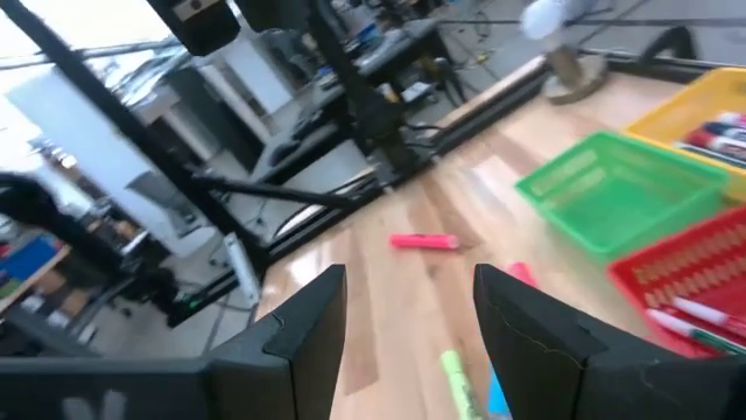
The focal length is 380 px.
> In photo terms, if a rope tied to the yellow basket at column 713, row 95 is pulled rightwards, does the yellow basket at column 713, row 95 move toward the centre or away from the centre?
Away from the centre
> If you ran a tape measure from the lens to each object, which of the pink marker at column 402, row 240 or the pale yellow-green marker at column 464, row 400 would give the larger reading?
The pink marker
